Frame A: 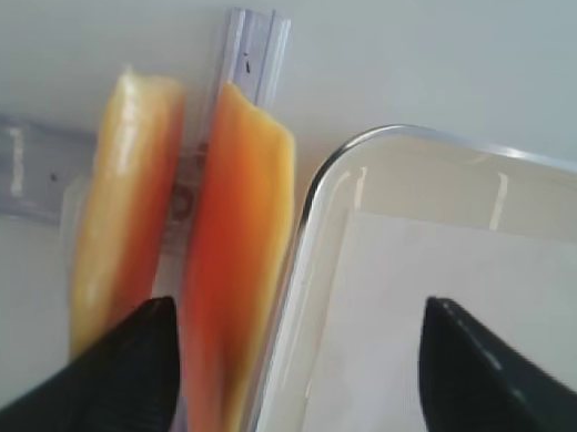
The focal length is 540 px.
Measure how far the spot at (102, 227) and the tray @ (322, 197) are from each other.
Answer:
11 cm.
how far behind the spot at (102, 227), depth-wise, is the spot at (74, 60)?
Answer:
8 cm.
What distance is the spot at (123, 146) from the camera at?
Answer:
9 cm.
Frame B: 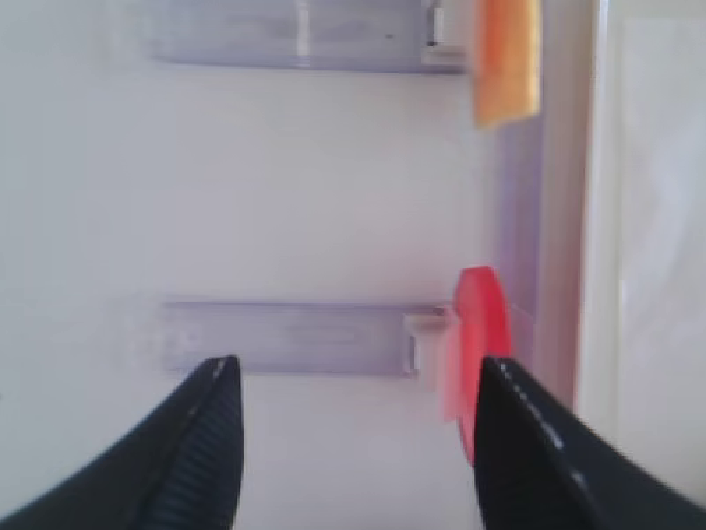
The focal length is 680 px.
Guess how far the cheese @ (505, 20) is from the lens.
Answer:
23 cm.
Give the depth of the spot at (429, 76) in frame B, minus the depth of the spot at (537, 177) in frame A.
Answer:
10 cm.
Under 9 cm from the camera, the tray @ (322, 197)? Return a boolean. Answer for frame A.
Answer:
False
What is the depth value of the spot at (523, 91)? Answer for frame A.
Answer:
19 cm.
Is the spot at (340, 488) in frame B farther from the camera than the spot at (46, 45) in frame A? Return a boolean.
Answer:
True
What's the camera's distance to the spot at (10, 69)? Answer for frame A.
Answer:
18 cm.
